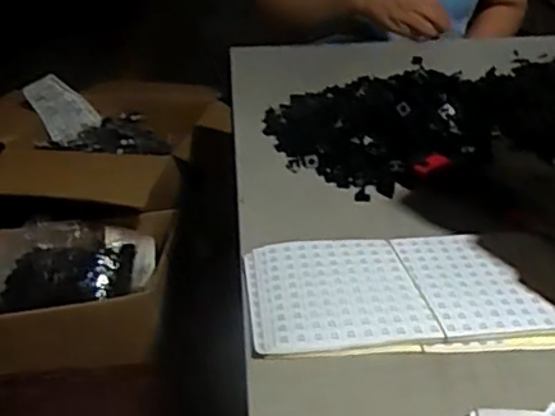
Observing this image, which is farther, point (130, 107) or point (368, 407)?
point (130, 107)

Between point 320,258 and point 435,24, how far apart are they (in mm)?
538

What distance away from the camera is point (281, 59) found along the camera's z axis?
3.270 ft

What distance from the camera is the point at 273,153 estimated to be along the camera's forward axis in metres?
0.748

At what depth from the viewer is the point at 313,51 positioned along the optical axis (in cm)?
98.4

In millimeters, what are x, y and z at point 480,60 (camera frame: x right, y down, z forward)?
(273, -198, 982)

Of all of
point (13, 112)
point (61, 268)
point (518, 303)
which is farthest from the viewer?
point (13, 112)

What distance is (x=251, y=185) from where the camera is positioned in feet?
2.300

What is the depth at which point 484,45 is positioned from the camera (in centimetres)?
99.8

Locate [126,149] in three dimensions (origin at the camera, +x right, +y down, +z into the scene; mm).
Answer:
(-244, -94, 1188)

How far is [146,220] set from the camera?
1115 mm

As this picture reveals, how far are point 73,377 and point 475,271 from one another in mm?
537

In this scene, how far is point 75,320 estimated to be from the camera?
92.1cm

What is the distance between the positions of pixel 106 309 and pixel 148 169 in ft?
0.937

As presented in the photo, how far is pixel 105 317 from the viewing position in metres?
0.916

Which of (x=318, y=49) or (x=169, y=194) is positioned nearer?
(x=318, y=49)

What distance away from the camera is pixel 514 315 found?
520mm

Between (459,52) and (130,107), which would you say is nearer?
(459,52)

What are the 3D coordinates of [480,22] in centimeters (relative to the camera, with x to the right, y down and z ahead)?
(34.4, -31.5, 123.9)

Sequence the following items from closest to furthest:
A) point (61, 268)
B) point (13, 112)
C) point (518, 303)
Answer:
point (518, 303) < point (61, 268) < point (13, 112)

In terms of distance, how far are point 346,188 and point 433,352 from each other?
0.743ft

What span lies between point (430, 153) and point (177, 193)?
1.708ft

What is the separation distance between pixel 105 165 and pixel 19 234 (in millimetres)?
164
